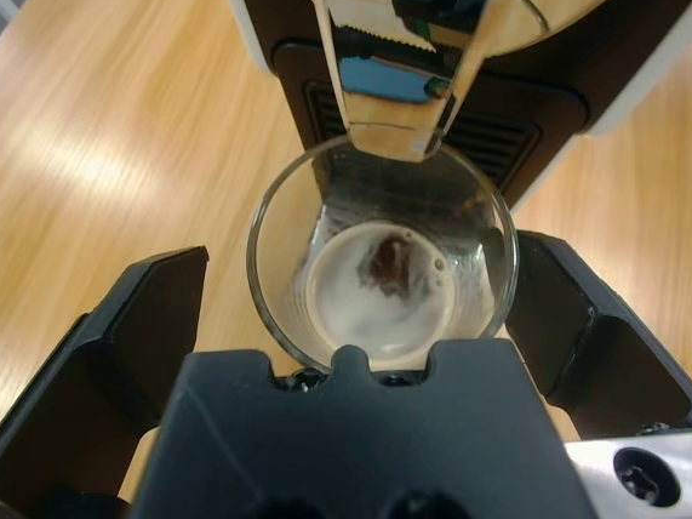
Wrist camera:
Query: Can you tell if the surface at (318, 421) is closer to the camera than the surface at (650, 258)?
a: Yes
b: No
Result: a
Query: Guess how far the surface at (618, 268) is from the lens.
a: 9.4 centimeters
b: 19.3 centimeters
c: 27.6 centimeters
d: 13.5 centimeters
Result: b
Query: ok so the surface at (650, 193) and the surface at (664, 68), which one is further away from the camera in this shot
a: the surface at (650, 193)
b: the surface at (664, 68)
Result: a
